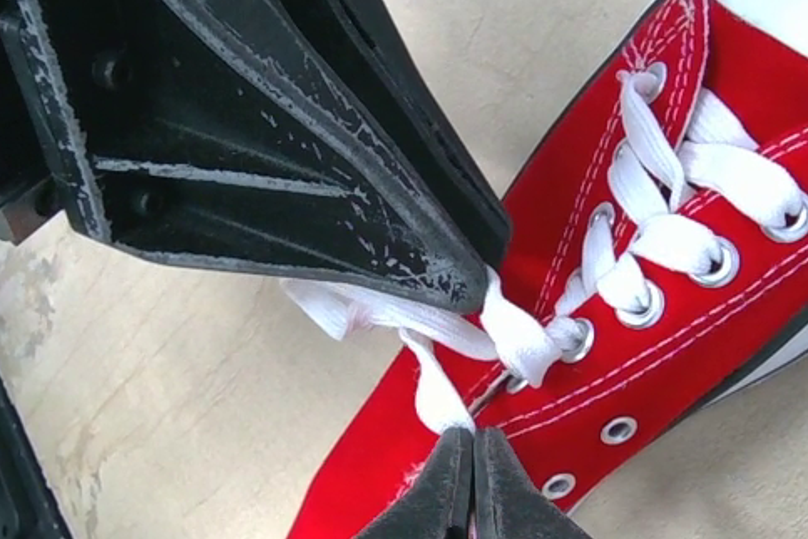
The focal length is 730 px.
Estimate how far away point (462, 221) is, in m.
0.16
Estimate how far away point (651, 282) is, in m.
0.14
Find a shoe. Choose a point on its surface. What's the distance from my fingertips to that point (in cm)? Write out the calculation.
Where the fingertips would meet: at (472, 441), depth ≈ 15.0 cm
Shoe: at (775, 158), depth ≈ 13.6 cm
Forward = object depth - fingertip depth = 13.6 - 15.0 = -1.4 cm
Right of the fingertips ≈ 5.7 cm
Down from the fingertips ≈ -5.4 cm
Straight-line distance = √(forward² + right² + down²) = √((-1.4)² + 5.7² + (-5.4)²) = 8.0 cm
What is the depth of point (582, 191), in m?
0.18
